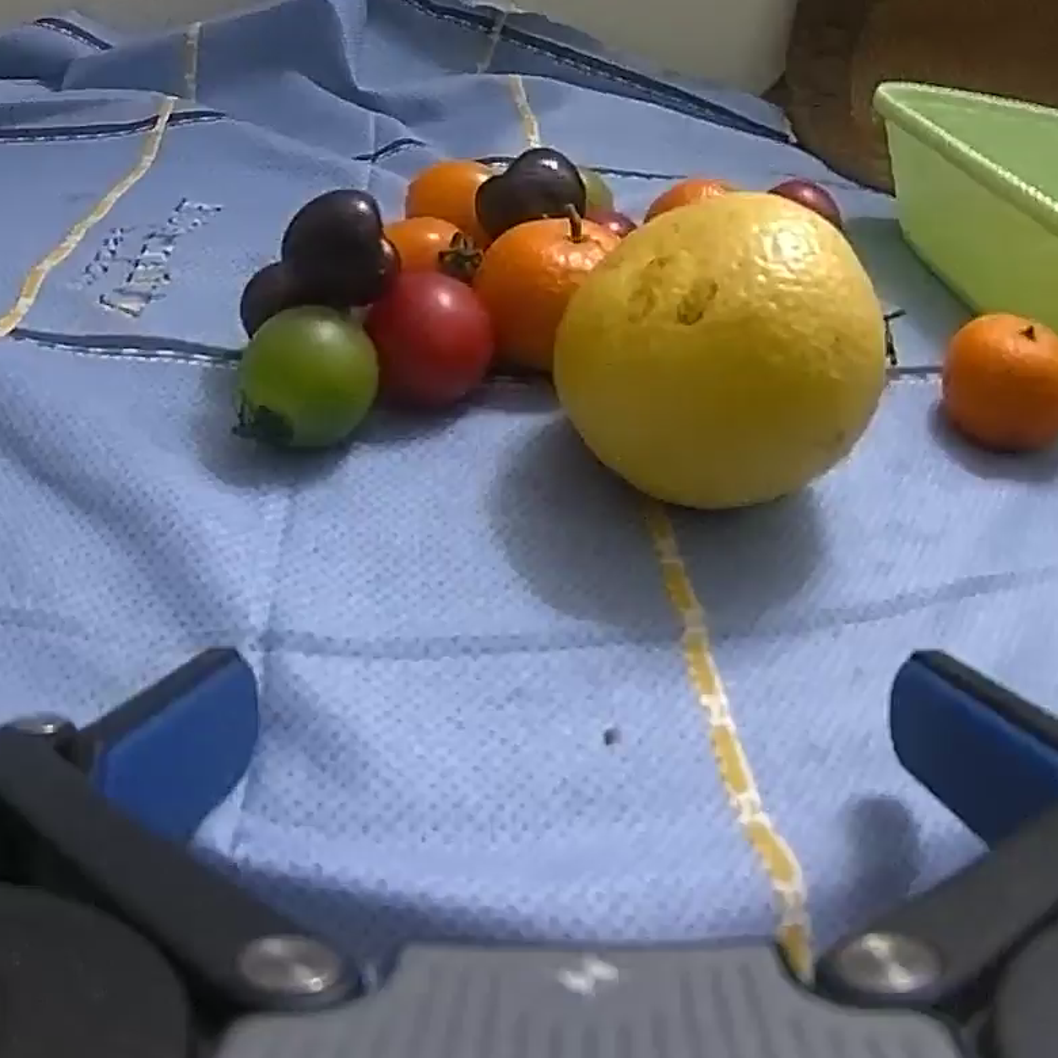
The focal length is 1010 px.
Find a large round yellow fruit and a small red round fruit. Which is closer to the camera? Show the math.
Large round yellow fruit: pixel (725, 349), depth: about 17.7 cm
Small red round fruit: pixel (430, 331), depth: about 21.4 cm
Compare the depths: 17.7 < 21.4
Answer: large round yellow fruit
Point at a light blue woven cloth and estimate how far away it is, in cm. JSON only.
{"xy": [483, 723], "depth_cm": 15.3}
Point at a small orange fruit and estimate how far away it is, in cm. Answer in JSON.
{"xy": [1011, 385], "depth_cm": 23.4}
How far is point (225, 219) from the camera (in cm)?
29.8
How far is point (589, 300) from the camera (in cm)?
19.4
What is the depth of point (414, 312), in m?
0.214
